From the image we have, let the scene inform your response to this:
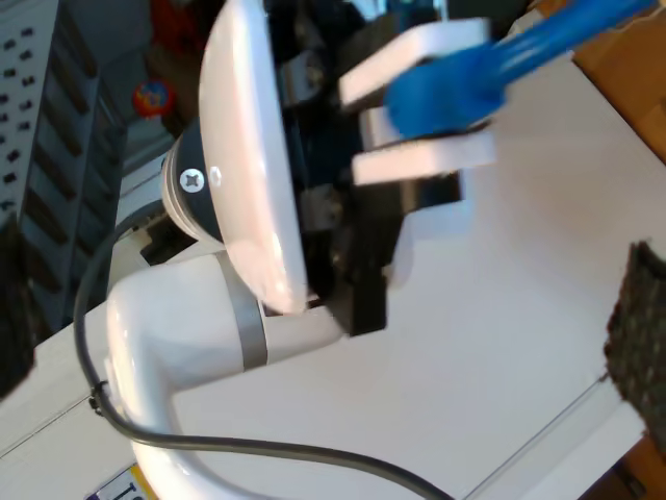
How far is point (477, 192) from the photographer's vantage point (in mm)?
1924

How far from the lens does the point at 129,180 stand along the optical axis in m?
4.32

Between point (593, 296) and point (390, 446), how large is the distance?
2.411ft

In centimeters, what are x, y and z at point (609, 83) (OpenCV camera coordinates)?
(85.9, -52.4, 204.4)

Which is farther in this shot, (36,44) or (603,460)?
(36,44)

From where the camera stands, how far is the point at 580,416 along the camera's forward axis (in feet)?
5.77

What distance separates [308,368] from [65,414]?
63.1cm

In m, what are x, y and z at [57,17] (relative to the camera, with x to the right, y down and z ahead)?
(-1.527, -1.245, 3.447)

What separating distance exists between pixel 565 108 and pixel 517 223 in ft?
1.45

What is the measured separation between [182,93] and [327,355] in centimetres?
261.5

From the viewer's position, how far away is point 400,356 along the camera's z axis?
1764 millimetres

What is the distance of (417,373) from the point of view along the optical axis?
5.756ft

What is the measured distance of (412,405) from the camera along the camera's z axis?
5.682ft

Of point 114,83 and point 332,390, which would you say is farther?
point 114,83

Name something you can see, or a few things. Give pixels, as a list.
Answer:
- blue boot [447, 94]

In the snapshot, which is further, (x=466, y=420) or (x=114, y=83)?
(x=114, y=83)

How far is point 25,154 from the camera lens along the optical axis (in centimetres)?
329.0

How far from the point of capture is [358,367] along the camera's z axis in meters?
1.75
